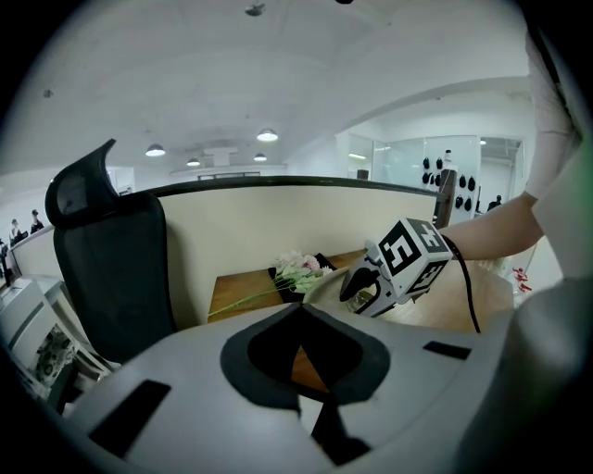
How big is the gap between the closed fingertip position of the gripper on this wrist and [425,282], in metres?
0.159

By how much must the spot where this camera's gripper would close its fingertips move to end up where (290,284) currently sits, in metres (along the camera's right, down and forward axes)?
(-0.032, 0.074, 0.240)

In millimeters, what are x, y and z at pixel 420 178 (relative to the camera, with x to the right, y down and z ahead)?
(2960, -1417, 2663)

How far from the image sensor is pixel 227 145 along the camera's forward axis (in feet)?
16.366

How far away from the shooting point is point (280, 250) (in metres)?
0.455

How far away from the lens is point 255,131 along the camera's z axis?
459.9 cm

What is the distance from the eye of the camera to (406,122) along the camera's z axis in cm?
238.7

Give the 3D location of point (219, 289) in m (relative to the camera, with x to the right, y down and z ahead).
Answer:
(-0.225, 0.151, 0.346)

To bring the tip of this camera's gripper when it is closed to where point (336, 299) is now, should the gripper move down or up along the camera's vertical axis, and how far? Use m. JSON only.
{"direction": "down", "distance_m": 0.089}

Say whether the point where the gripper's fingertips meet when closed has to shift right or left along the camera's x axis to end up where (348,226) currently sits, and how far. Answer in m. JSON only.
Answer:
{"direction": "right", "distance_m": 0.181}

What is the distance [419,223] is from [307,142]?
462.7cm

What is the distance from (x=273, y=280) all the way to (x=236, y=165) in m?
6.756

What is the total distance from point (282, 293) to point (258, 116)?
537.3 cm

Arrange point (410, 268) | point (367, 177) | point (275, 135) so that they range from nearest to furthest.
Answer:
point (410, 268) → point (367, 177) → point (275, 135)

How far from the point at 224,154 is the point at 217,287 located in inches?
259.89

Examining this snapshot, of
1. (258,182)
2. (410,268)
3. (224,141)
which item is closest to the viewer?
(410,268)

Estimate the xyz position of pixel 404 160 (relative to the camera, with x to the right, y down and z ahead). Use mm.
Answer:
(2806, -2019, 2964)

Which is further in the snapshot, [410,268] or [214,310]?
[214,310]

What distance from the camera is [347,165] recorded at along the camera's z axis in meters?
3.242

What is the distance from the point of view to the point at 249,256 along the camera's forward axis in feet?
1.392

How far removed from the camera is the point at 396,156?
318.1cm

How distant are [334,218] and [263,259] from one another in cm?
27.9

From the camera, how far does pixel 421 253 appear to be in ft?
0.399

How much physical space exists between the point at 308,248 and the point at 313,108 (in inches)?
169.58

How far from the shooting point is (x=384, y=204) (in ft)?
1.815

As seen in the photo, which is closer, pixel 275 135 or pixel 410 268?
pixel 410 268
